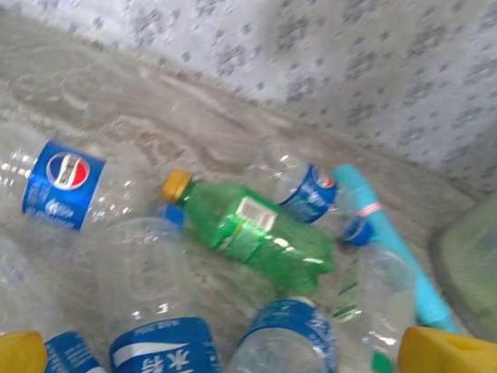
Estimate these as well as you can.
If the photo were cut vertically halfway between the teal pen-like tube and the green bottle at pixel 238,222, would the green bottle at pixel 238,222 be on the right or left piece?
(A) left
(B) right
(A) left
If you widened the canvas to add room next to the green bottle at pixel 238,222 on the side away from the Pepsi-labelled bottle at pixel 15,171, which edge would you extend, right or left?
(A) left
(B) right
(B) right
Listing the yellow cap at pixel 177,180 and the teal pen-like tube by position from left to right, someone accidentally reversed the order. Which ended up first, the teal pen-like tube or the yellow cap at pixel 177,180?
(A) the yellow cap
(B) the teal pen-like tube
(B) the teal pen-like tube
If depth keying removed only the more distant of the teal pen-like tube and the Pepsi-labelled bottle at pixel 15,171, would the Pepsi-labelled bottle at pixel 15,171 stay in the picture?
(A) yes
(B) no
(A) yes
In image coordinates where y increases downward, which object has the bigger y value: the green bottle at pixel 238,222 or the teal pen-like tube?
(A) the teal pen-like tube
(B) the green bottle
(A) the teal pen-like tube
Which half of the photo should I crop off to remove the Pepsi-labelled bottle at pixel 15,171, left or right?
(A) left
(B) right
(A) left
